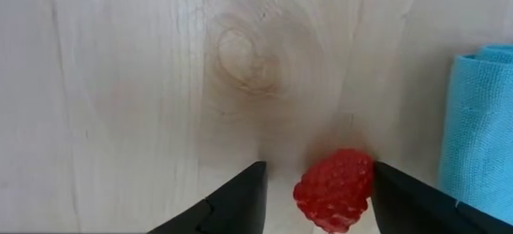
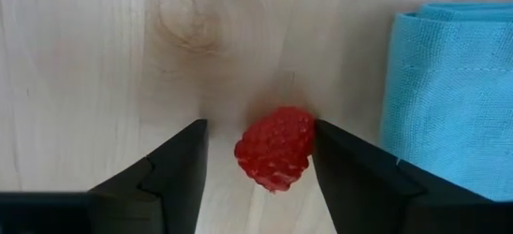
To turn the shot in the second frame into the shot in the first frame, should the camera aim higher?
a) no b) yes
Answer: b) yes
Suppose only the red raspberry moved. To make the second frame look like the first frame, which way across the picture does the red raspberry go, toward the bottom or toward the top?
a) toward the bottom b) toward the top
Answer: a) toward the bottom
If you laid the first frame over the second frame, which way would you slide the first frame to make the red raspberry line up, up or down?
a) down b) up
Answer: b) up
